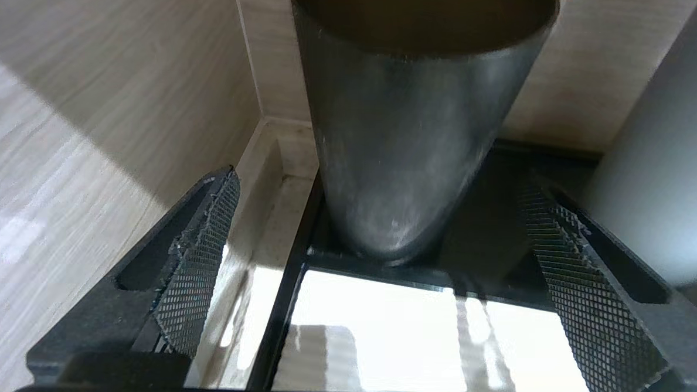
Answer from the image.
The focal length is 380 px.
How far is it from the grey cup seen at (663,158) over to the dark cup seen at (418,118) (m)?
I get 0.099 m.
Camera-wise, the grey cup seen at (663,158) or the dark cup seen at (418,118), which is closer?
The dark cup sits closer.
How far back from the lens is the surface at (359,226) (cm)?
Looks like 15.3 cm.
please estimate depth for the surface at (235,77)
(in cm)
Maybe 22.2 cm.
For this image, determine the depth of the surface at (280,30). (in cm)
Somewhere near 22.0 cm.
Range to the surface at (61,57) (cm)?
About 11.4 cm.
